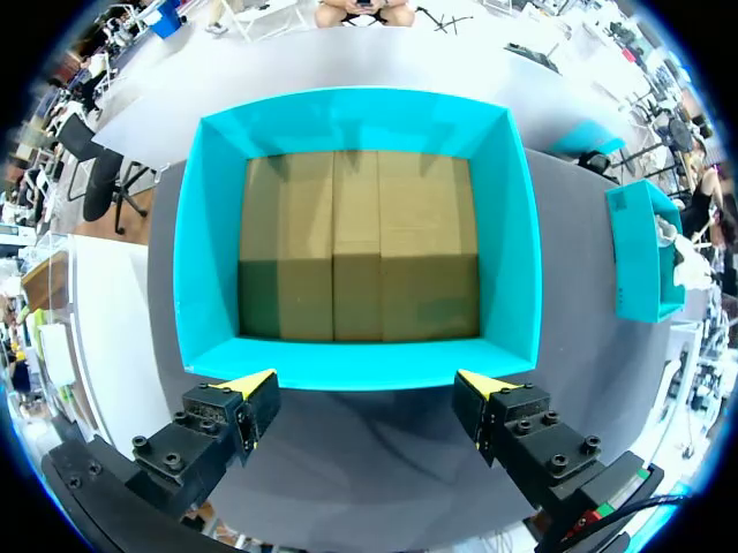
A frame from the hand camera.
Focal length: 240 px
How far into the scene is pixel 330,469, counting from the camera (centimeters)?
33.8 cm.

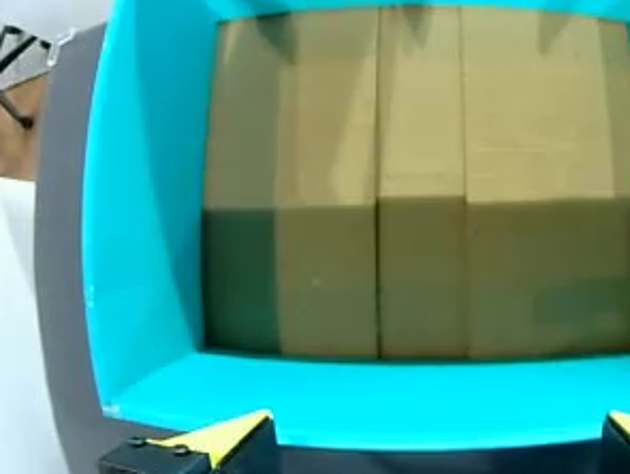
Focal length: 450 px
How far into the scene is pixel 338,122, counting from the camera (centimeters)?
34.2 cm.

